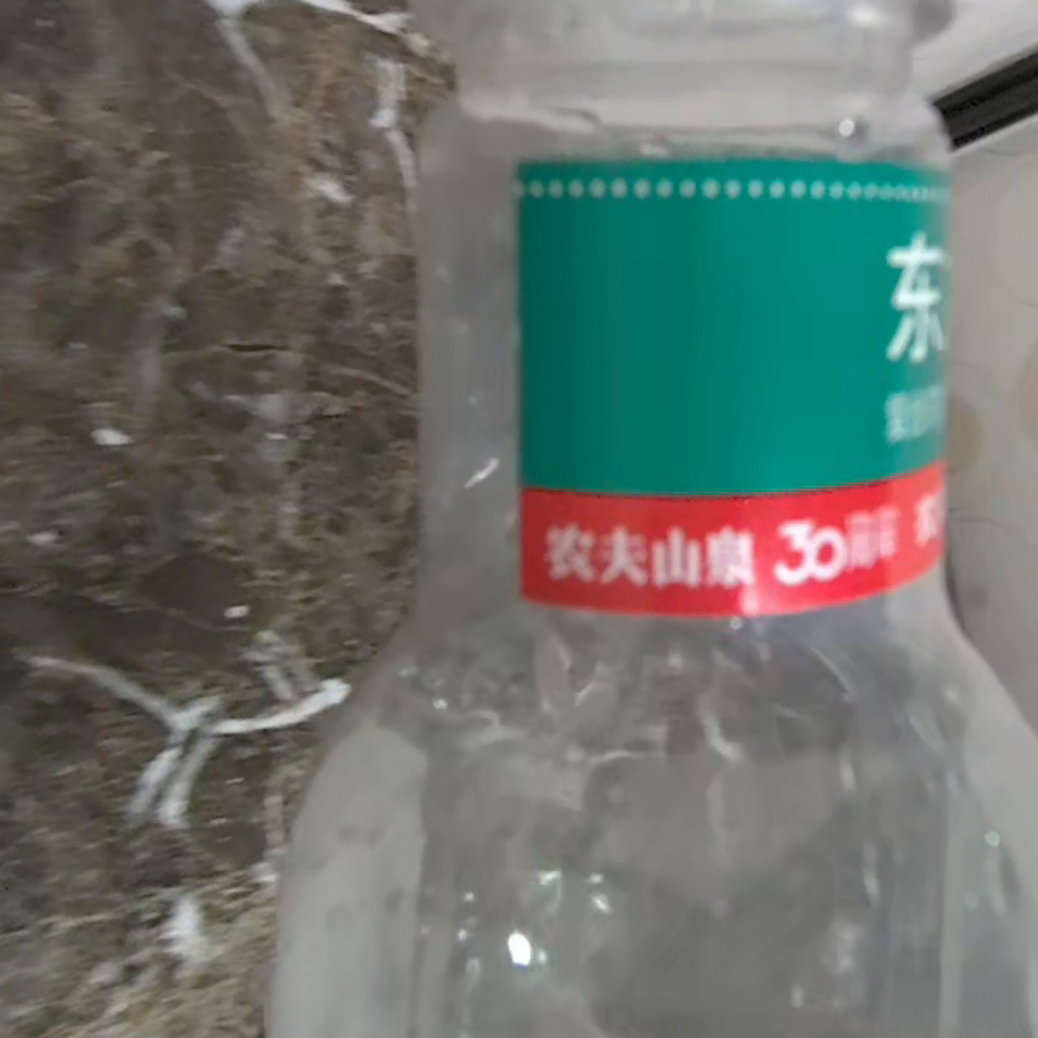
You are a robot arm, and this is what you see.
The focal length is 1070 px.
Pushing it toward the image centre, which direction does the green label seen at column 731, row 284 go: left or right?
left
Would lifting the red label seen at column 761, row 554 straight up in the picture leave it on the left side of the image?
no
